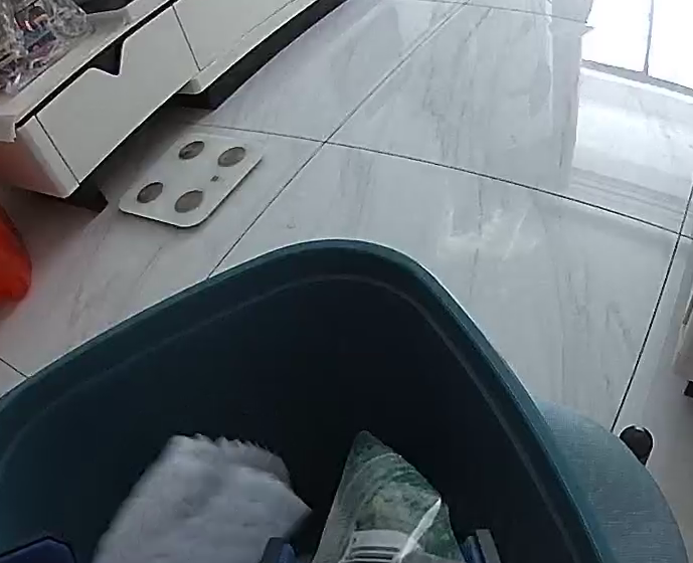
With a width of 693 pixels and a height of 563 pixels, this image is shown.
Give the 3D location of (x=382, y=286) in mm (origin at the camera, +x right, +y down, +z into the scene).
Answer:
(12, 1, 209)

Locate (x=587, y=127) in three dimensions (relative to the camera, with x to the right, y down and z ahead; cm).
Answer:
(52.7, -36.4, 128.2)

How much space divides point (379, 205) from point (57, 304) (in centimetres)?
71.3

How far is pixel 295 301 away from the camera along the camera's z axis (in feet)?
0.731

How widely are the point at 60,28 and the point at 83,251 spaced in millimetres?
549

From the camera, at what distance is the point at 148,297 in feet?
3.882

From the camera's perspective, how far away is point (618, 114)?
130.3cm

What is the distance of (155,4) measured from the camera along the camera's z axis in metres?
1.330

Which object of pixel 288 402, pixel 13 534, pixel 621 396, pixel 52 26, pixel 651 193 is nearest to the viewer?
pixel 13 534

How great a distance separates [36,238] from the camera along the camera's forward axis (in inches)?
56.08

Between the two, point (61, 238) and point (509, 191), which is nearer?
point (509, 191)

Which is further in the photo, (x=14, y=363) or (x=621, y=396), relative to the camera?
(x=14, y=363)

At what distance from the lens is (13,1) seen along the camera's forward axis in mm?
1200

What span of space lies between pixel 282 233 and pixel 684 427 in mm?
809

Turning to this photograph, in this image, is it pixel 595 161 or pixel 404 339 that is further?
pixel 595 161

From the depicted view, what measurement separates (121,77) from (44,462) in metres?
1.318

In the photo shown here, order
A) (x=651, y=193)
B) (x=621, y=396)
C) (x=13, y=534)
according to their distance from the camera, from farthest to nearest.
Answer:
(x=651, y=193) > (x=621, y=396) > (x=13, y=534)

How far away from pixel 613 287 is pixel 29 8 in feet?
4.555

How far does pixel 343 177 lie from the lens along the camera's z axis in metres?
1.299

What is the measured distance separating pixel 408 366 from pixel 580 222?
0.978 metres

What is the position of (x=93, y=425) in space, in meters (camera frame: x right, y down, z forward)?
(-0.097, 0.051, 0.216)

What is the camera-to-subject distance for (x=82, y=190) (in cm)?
139.5

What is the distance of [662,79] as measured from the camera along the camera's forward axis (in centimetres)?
137.9
